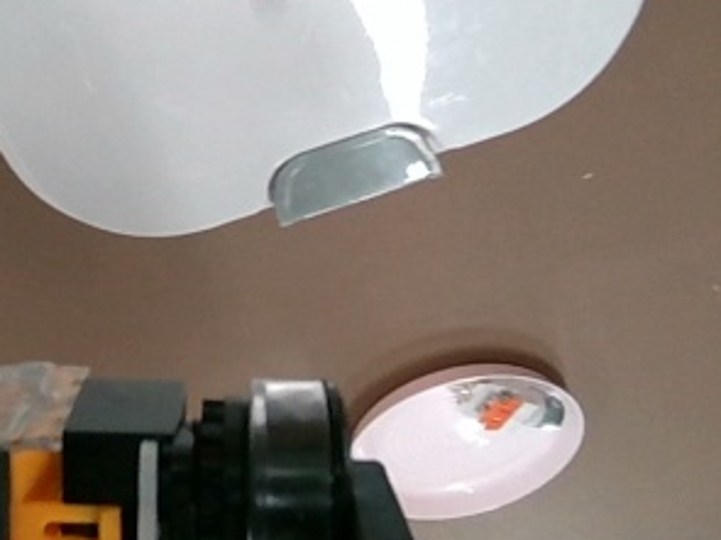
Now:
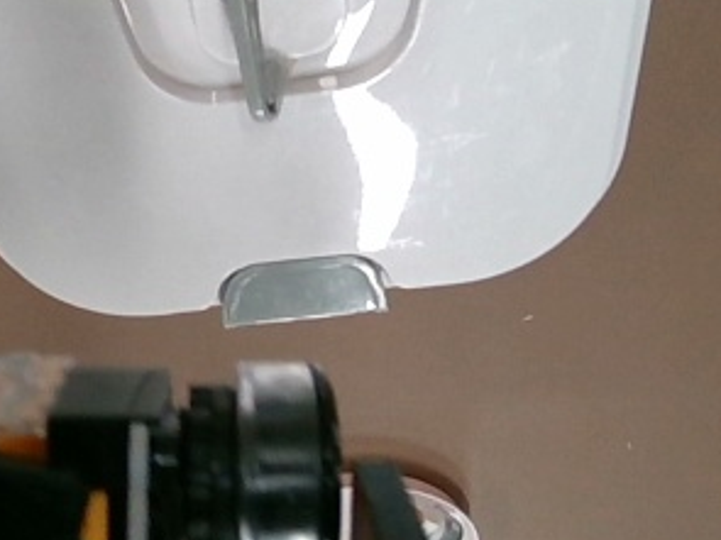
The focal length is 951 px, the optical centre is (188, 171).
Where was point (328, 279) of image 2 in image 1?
[375, 155]
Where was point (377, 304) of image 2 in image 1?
[431, 170]
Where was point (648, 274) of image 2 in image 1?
[702, 105]
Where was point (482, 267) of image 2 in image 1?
[530, 110]
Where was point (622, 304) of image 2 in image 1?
[680, 141]
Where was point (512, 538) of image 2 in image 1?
[615, 404]
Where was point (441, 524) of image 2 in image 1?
[540, 404]
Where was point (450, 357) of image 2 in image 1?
[517, 232]
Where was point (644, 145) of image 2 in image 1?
out of view
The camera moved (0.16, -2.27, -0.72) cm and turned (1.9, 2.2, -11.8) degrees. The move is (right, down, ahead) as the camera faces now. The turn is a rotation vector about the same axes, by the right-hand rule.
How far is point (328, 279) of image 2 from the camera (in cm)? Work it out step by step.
Same point in image 1: (375, 155)
Lens distortion: small
Without the rotation = (375, 155) rotated by (-1.9, -2.2, 11.8) degrees = (334, 221)
Disparity in y = 221 − 279 = -58 px
Pixels from centre = 221 − 171 = 50 px
Depth = (focal length × move down − pixels from centre × move ahead) ÷ disparity = (951 × (-2.27) − 50 × (-0.72)) ÷ (-58) = (-2158.77 − (-36)) ÷ (-58) = -2122.77 ÷ (-58) = 36.6 cm
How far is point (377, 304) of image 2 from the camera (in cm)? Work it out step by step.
Same point in image 1: (431, 170)
Lens distortion: small
Without the rotation = (431, 170) rotated by (-1.9, -2.2, 11.8) degrees = (385, 247)
Disparity in y = 247 − 304 = -57 px
Pixels from centre = 247 − 171 = 76 px
Depth = (focal length × move down − pixels from centre × move ahead) ÷ disparity = (951 × (-2.27) − 76 × (-0.72)) ÷ (-57) = (-2158.77 − (-54.72)) ÷ (-57) = -2104.05 ÷ (-57) = 36.9 cm
